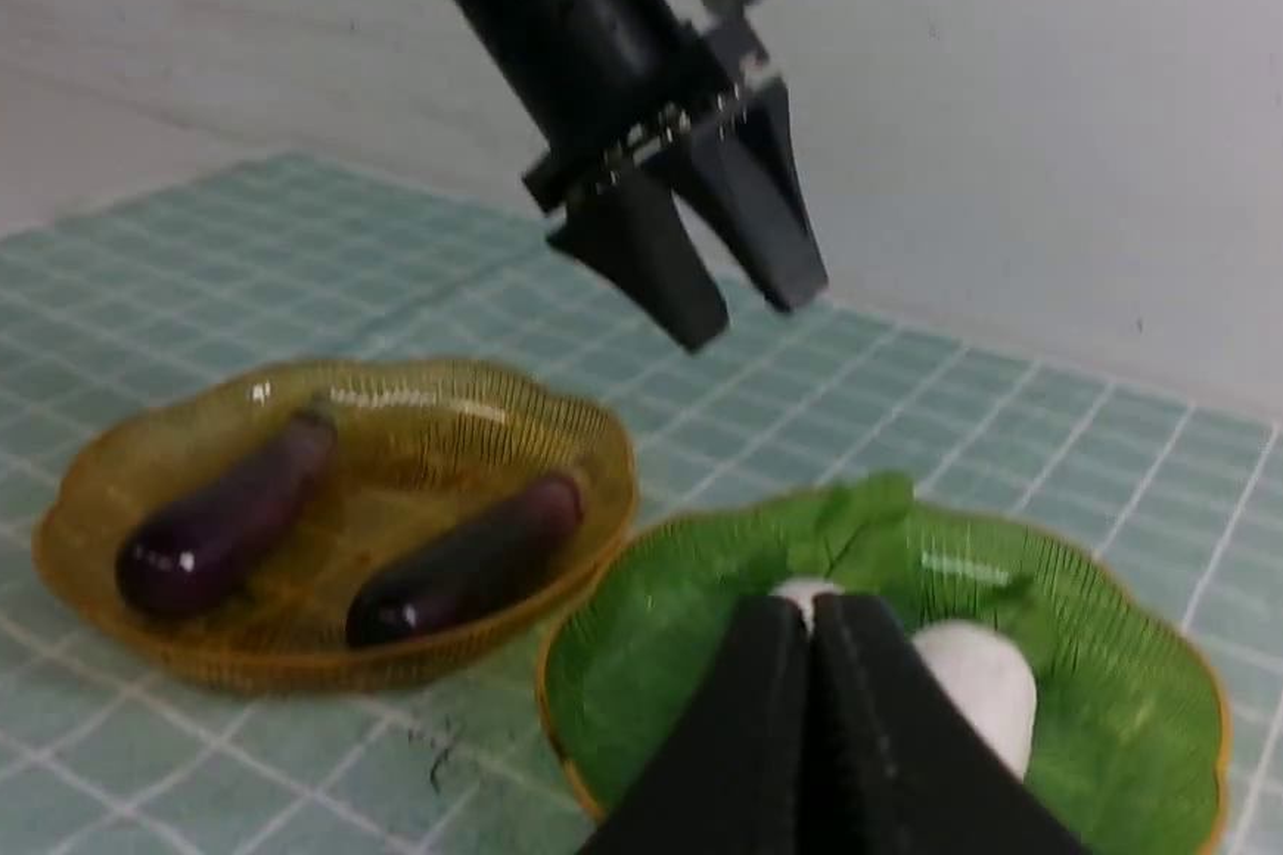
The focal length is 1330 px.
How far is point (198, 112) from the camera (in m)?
1.173
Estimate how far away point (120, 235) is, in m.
0.945
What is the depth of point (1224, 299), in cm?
78.0
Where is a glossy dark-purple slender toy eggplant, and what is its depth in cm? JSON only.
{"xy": [204, 540], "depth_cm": 54.9}
